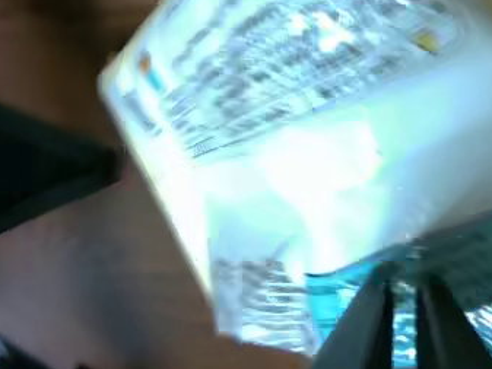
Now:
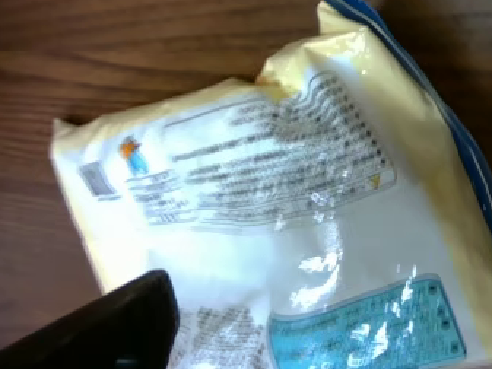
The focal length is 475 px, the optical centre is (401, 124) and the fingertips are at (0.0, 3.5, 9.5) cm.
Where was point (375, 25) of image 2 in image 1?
out of view
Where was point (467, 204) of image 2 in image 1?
out of view
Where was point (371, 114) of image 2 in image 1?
out of view
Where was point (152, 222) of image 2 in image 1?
[190, 155]
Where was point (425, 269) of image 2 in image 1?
out of view
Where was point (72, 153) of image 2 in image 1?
[113, 84]
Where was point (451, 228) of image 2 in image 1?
out of view
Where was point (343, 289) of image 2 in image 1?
[394, 228]
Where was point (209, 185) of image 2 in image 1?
[210, 91]
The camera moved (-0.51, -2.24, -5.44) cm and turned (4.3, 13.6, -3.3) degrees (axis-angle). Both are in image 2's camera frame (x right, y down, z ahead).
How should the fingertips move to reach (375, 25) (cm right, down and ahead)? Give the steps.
In image 1: out of view, so can't triangulate
Depth ≈ 13.6 cm
Right of the camera = (x − centre x) × depth / focal length = (375 − 401) × 13.6 / 475 = -0.7 cm
Down from the camera = (y − centre y) × depth / focal length = (25 − 124) × 13.6 / 475 = -2.8 cm
Offset = (right, down, depth) − fingertips = (-0.7, -2.8, 13.6) − (0.0, 3.5, 9.5) = (-0.7, -6.3, 4.1) cm
Would the fingertips close on that exact spot? no
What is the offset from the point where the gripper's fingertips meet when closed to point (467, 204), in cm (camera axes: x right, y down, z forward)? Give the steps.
In image 1: out of view, so can't triangulate
Depth ≈ 13.7 cm
Right of the camera = (x − centre x) × depth / focal length = (467 − 401) × 13.7 / 475 = 1.9 cm
Down from the camera = (y − centre y) × depth / focal length = (204 − 124) × 13.7 / 475 = 2.3 cm
Offset = (right, down, depth) − fingertips = (1.9, 2.3, 13.7) − (0.0, 3.5, 9.5) = (1.9, -1.2, 4.2) cm
Would the fingertips close on that exact spot? no
